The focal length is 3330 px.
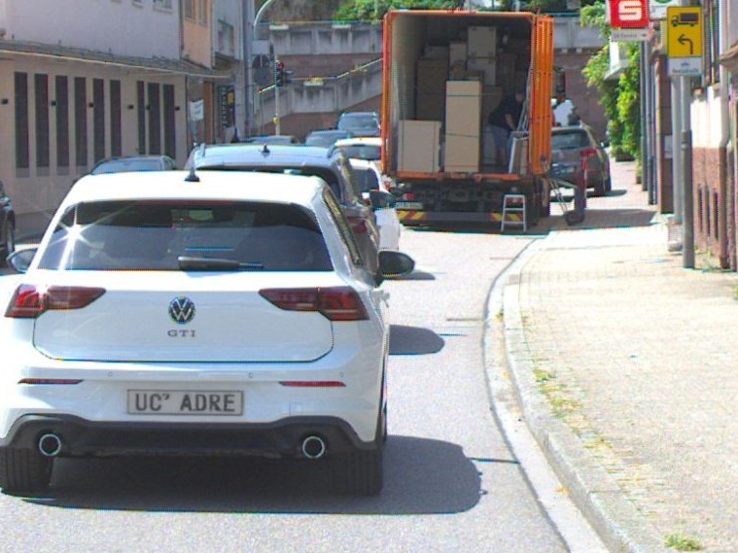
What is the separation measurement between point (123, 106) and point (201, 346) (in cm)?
6310

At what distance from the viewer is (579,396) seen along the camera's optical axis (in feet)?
66.4

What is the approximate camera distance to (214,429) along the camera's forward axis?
14146 millimetres

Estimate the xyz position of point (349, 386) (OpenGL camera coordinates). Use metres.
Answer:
(-0.08, -0.47, -14.32)

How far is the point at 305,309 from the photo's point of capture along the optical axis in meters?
14.2

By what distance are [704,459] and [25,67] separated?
172 feet

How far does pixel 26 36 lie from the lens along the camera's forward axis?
66.6 metres

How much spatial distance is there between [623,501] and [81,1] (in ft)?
192

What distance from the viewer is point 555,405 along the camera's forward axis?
64.2 ft

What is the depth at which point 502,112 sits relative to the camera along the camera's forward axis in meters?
59.2

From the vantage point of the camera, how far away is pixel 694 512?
13.6m

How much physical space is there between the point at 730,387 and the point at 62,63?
166 ft

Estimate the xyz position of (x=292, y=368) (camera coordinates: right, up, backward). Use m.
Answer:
(-0.33, -0.39, -14.18)

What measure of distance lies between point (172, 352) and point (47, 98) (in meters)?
56.0

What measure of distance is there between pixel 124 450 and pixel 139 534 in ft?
2.55

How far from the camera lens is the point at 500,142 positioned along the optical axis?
194 ft

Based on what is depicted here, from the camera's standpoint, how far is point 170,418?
14.2 meters

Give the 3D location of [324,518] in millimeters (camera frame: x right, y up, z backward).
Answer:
(-189, -1017, -14104)
